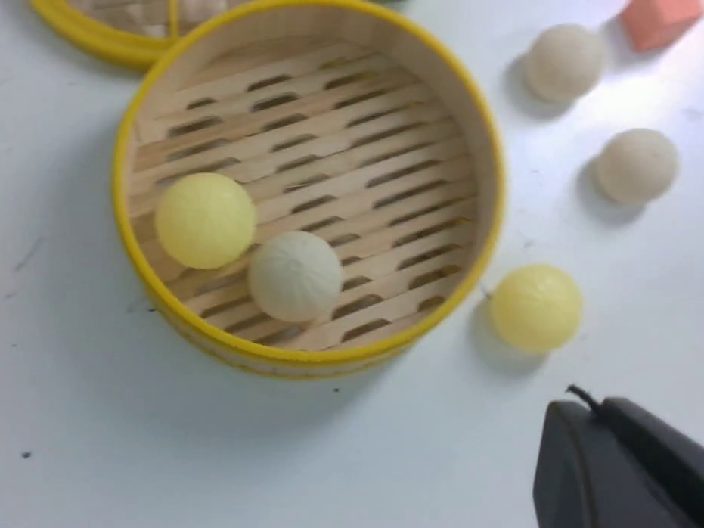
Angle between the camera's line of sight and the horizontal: 70 degrees
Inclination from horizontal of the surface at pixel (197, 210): 3 degrees
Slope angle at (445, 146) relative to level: 9 degrees
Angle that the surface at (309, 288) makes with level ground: 28 degrees
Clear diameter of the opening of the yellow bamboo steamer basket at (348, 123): 8.3 inches
